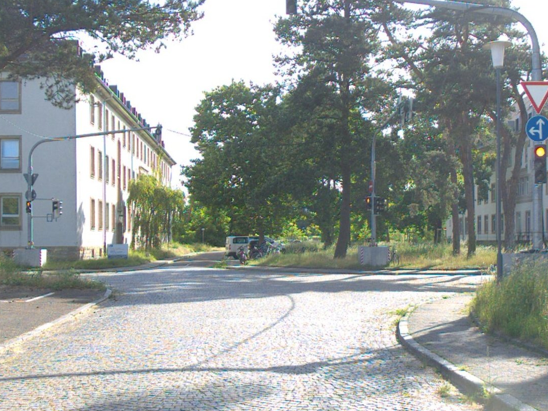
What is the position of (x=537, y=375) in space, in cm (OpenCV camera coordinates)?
(283, 174, 868)

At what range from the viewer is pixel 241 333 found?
1327 cm

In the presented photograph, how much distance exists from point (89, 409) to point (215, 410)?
114 centimetres

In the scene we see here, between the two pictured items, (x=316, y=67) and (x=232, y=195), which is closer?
(x=316, y=67)

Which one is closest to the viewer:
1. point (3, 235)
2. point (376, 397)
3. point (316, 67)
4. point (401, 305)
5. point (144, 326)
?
point (376, 397)

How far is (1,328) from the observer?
14.6m

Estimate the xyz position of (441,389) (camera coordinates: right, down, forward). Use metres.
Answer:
(1.78, 1.86, 8.56)

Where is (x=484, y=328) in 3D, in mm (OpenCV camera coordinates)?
(3427, 1906, 13170)

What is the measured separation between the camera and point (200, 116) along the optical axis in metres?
61.1

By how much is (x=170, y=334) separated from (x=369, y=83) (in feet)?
106

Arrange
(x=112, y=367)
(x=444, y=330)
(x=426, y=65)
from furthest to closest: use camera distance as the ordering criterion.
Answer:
(x=426, y=65)
(x=444, y=330)
(x=112, y=367)

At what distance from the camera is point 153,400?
25.6ft

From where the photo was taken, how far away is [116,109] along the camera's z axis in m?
67.1

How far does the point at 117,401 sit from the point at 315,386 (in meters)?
2.15

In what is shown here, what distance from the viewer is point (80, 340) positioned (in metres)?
12.8

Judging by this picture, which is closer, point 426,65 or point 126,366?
point 126,366

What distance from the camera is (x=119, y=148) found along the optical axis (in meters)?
69.6

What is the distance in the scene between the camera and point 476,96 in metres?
38.8

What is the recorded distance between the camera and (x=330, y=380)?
29.5 ft

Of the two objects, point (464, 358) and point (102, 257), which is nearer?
point (464, 358)

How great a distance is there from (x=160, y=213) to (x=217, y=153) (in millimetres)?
13575

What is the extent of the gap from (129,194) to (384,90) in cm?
3422

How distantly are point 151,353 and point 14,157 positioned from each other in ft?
142
